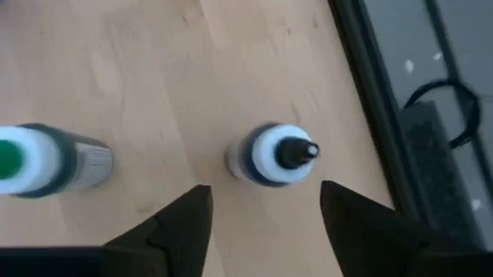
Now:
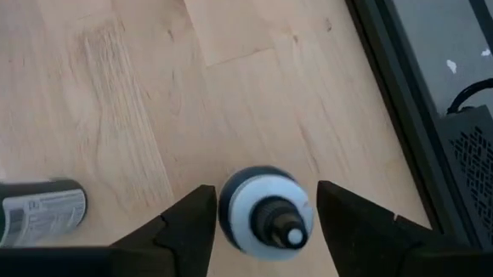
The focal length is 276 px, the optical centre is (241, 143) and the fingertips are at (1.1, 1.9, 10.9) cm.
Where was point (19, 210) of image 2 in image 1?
[83, 153]
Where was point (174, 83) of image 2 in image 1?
[188, 61]
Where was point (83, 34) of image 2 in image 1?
[109, 18]
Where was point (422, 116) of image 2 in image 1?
[387, 107]
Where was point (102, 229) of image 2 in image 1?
[126, 182]
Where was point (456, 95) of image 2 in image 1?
[413, 91]
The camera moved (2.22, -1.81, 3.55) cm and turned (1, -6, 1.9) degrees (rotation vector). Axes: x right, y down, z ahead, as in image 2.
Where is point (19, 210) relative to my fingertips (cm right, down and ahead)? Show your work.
Same point in image 1: (83, 153)
Lens distortion: small
Without the rotation = (83, 153) rotated by (-1, 6, -1.9) degrees = (120, 162)
Disparity in x = 120 − 19 = 101 px
Pixels from centre = 120 − 241 = -121 px
Depth = (focal length × move right − pixels from centre × move ahead) / disparity = (276 × 2.22 − (-121) × 3.55) / 101 = (612.72 − (-429.55)) / 101 = 1042.27 / 101 = 10.3 cm
Right of the camera = (x − centre x) × depth / focal length = (19 − 241) × 10.3 / 276 = -8.3 cm
Down from the camera = (y − centre y) × depth / focal length = (210 − 143) × 10.3 / 276 = 2.5 cm
From the fingertips = (right, down, depth) − fingertips = (-8.3, 2.5, 10.3) − (1.1, 1.9, 10.9) = (-9.4, 0.6, -0.6) cm
Would closing now pinch that exact spot? no
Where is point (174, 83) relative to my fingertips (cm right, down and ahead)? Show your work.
Same point in image 1: (188, 61)
Lens distortion: small
Without the rotation = (188, 61) rotated by (-1, 6, -1.9) degrees = (215, 69)
Disparity in x = 215 − 174 = 41 px
Pixels from centre = 215 − 241 = -26 px
Depth = (focal length × move right − pixels from centre × move ahead) / disparity = (276 × 2.22 − (-26) × 3.55) / 41 = (612.72 − (-92.3)) / 41 = 705.02 / 41 = 17.2 cm
Right of the camera = (x − centre x) × depth / focal length = (174 − 241) × 17.2 / 276 = -4.2 cm
Down from the camera = (y − centre y) × depth / focal length = (83 − 143) × 17.2 / 276 = -3.7 cm
From the fingertips = (right, down, depth) − fingertips = (-4.2, -3.7, 17.2) − (1.1, 1.9, 10.9) = (-5.3, -5.6, 6.3) cm
Would closing now pinch that exact spot? no
